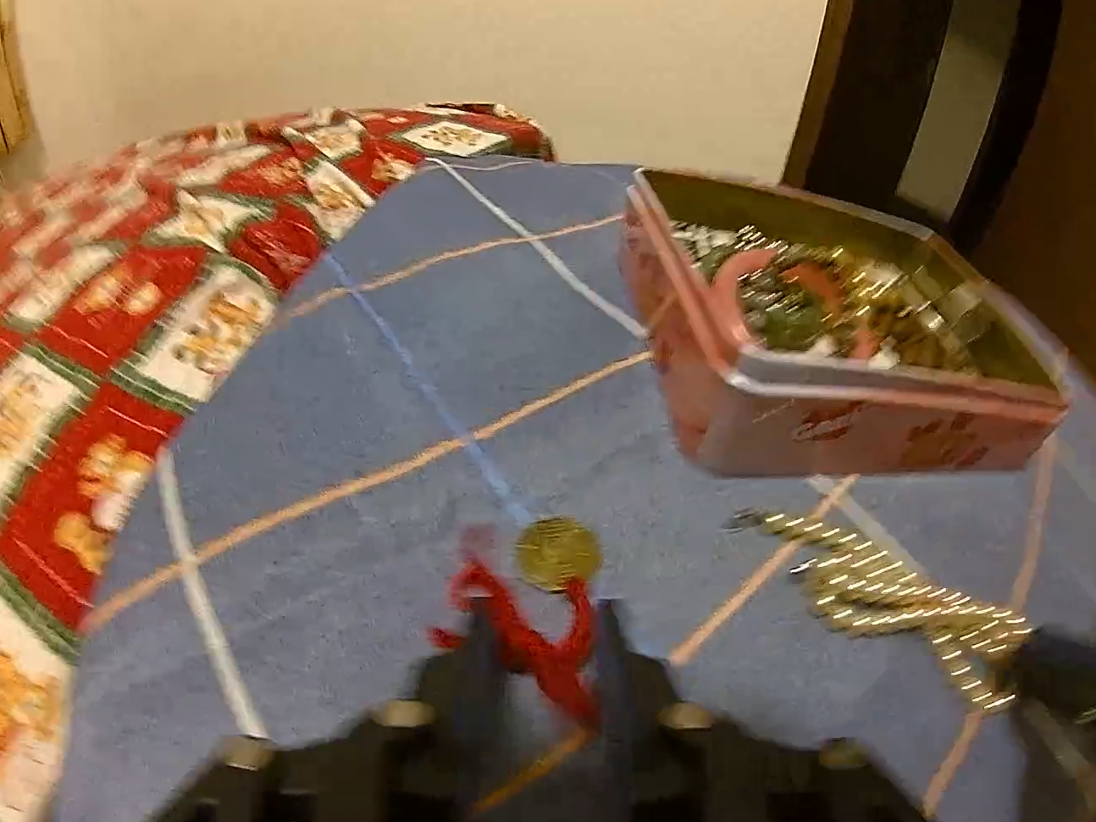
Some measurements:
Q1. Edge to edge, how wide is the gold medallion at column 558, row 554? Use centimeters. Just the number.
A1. 2.4

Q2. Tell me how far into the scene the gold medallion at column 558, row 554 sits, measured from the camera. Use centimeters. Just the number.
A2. 13.8

